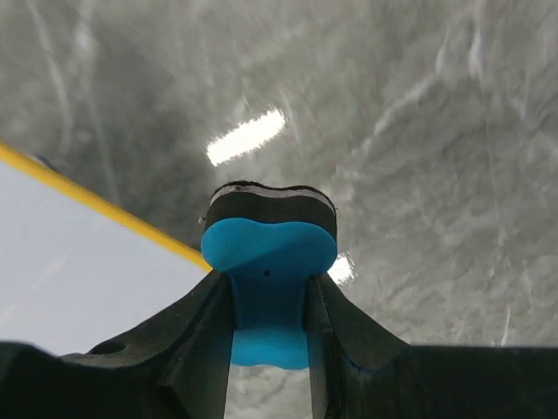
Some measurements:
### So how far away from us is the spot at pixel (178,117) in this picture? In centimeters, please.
About 24.8 centimeters from the camera.

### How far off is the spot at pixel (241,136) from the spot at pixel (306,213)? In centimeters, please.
My estimate is 13.6 centimeters.

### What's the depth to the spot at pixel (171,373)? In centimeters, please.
Roughly 6.6 centimeters from the viewpoint.

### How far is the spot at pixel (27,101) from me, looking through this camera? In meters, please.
0.272 meters, roughly.

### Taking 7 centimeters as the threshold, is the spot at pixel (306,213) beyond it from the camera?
Yes.

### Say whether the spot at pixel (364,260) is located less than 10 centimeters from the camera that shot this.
No.

